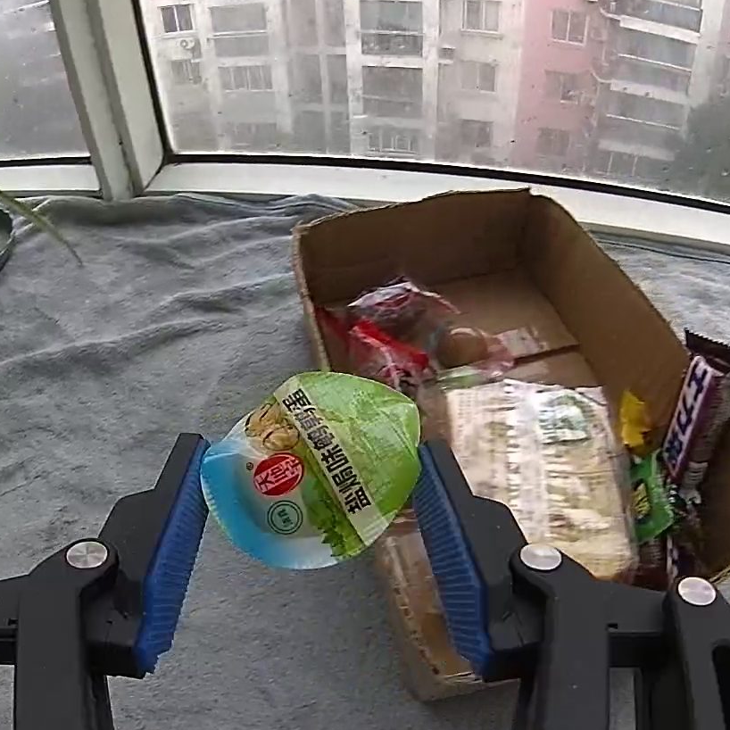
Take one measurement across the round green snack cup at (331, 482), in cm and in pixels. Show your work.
True span ≈ 3.8 cm
Opposite edges: (263, 403), (378, 535)
Span in pixels = √((378 - 263)² + (535 - 403)²) = 175 px
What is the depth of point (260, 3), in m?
0.372
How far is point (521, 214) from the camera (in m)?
0.342
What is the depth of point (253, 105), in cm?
43.4
